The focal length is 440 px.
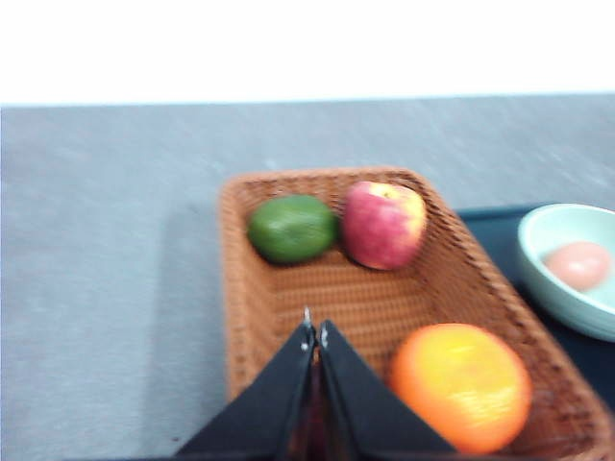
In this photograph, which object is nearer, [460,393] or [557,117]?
[460,393]

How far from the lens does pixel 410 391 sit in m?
0.25

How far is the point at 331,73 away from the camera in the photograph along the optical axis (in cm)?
70.3

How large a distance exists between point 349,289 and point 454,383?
0.14m

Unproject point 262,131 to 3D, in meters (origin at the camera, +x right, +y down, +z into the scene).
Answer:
(-0.081, -0.140, 0.620)

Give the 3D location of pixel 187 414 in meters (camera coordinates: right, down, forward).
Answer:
(-0.086, 0.120, 0.286)

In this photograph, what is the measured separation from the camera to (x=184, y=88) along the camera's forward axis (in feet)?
2.20

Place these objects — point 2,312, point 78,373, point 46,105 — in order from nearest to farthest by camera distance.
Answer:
point 78,373 < point 2,312 < point 46,105

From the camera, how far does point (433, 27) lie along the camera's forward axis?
691 millimetres

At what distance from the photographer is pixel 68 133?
1.893 feet

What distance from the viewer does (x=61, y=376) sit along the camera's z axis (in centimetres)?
30.0

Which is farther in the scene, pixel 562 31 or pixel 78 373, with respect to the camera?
pixel 562 31

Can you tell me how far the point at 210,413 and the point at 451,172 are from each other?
16.19 inches

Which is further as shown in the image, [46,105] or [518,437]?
[46,105]

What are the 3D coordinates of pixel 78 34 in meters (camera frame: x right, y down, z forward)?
(-0.327, -0.265, 0.594)

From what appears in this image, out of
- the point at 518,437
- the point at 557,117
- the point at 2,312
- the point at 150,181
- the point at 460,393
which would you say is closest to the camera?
the point at 460,393

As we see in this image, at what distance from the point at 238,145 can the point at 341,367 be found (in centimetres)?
52.0

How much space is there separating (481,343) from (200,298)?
0.728 ft

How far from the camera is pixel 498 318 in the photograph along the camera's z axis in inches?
12.02

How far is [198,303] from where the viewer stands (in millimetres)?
360

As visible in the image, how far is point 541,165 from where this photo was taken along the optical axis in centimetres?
58.5

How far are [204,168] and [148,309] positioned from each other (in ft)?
0.74

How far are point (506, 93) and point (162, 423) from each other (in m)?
0.77
